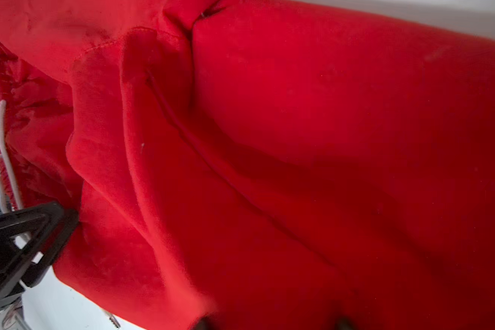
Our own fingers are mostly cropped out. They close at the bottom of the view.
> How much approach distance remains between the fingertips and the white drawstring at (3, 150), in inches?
8.1 in.
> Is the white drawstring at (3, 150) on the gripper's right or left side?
Left.
